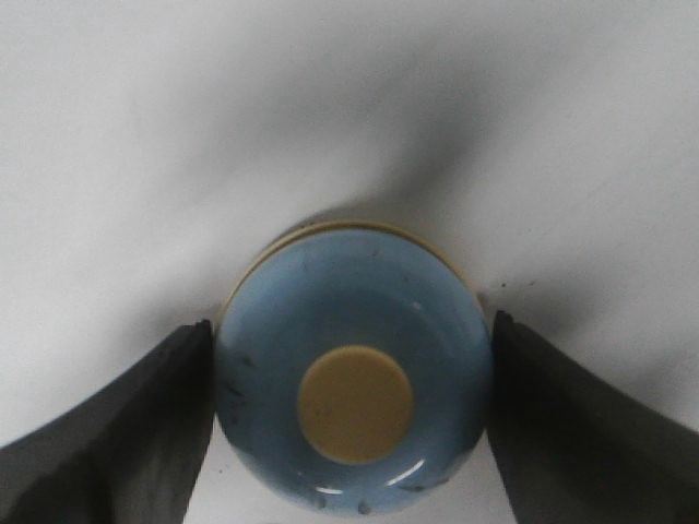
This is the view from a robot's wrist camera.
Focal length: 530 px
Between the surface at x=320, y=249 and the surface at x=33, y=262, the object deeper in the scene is the surface at x=33, y=262.
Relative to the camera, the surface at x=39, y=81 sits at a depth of 12.7 cm.
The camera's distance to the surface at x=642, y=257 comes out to 13.4 cm.
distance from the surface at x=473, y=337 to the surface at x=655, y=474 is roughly 4.0 cm
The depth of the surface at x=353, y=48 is 12.8 cm.
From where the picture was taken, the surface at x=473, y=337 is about 10.2 cm away.
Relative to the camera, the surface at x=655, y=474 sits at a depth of 6.6 cm.
